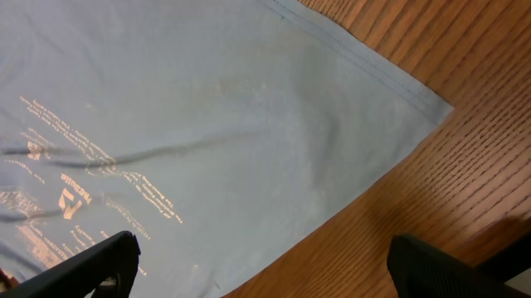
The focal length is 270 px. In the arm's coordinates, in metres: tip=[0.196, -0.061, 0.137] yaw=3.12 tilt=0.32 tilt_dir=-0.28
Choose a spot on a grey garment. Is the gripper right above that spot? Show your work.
Grey garment: pixel (270, 116)
Spot straight below the gripper: (317, 132)
Offset right in the picture: about -0.041 m
Offset up in the picture: about 0.011 m
Picture right, in the arm's axes = (cos(yaw), sin(yaw)) = (cos(3.12), sin(3.12)) = (-1.000, 0.022)
Picture up, in the arm's axes = (-sin(yaw), cos(yaw)) = (-0.022, -1.000)
Move = offset right * picture right + offset up * picture up = -0.041 * (-1.000, 0.022) + 0.011 * (-0.022, -1.000) = (0.041, -0.012) m
Target = tip + move = (0.196, -0.061) + (0.041, -0.012) = (0.237, -0.073) m
Distance to move = sqrt(0.041^2 + (-0.012)^2) = 0.043 m
Lined up (within 0.02 m)? 0.043 >= 0.02, so no
